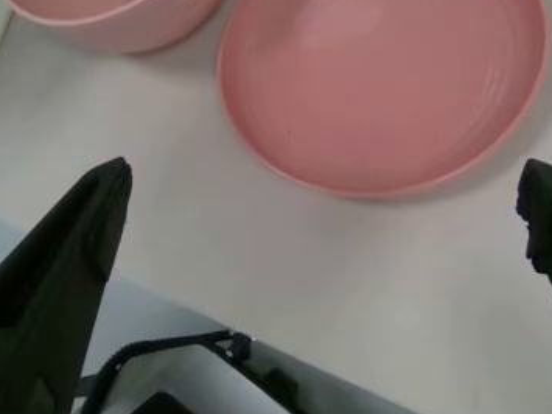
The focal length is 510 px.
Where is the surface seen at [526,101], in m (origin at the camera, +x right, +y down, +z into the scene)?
(0.114, -0.048, 0.225)

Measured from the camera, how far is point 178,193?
284mm

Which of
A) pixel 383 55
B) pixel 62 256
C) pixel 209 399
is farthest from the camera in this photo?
pixel 209 399

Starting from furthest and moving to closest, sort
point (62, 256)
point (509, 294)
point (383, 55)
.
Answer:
point (383, 55), point (509, 294), point (62, 256)

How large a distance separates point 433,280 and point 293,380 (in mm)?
766

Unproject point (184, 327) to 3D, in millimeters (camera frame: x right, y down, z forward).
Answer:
(-191, 252, 1080)

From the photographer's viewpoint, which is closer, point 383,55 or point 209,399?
point 383,55

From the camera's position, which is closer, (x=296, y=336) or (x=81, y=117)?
(x=296, y=336)

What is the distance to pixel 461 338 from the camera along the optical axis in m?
0.223

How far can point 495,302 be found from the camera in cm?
22.3

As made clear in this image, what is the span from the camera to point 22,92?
34.4 centimetres

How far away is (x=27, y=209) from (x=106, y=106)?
0.259 ft

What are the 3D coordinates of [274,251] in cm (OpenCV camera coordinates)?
(-0.1, 2.2, 25.8)

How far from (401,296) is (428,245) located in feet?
0.089

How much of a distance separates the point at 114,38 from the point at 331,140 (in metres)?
0.127

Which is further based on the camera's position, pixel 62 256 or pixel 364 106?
pixel 364 106

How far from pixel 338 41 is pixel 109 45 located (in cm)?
12.7

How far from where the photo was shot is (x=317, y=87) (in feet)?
0.917

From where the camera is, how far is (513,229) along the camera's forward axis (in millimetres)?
229

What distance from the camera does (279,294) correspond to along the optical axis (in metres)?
0.251

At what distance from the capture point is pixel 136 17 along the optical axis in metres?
0.248

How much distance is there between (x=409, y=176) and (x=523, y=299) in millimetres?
75

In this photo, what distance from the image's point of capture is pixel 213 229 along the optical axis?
0.271 metres
